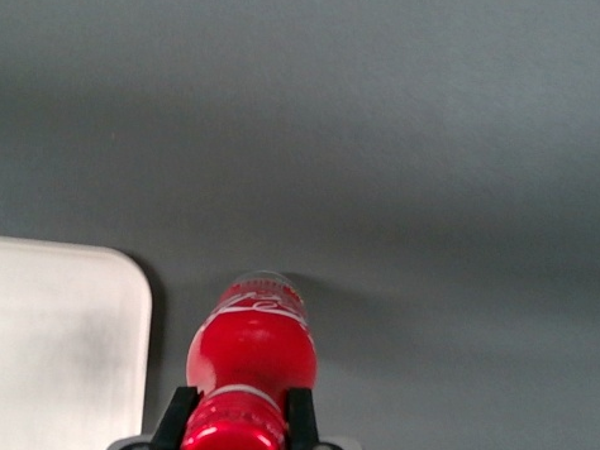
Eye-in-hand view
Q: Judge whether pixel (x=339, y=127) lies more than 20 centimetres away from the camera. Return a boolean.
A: true
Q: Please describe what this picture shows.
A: A red bottle with white lettering is held between two black gripper fingers above a dark grey surface, with a pale, round-cornered flat object at the left.
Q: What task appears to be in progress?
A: The gripper appears to be grasping a red bottle, either to pick it up or to set it down.
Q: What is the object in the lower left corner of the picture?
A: It is a pale, flat object with a rounded corner, resembling a tray.
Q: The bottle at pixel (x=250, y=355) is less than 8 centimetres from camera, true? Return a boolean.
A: false
